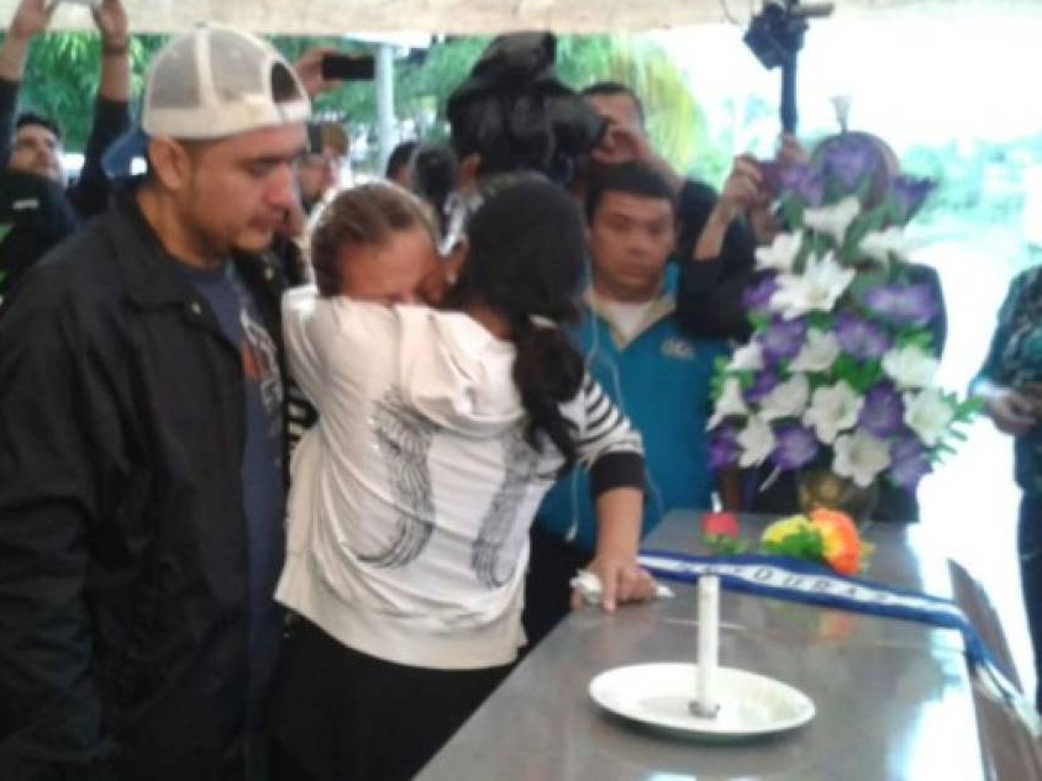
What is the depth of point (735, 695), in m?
1.611
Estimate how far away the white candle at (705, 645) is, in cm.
159.1
